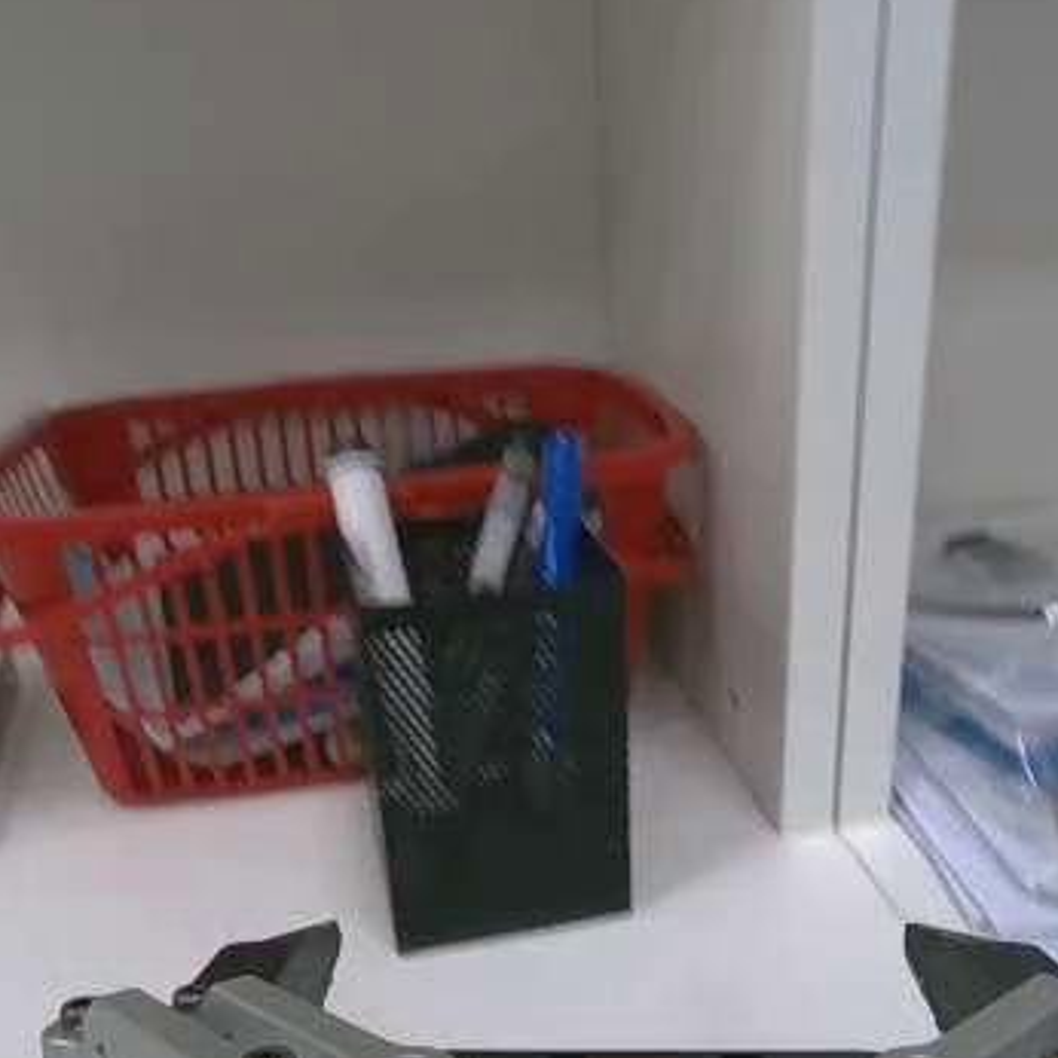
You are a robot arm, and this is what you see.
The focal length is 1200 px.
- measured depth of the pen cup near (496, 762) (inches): 13
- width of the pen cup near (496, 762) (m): 0.07
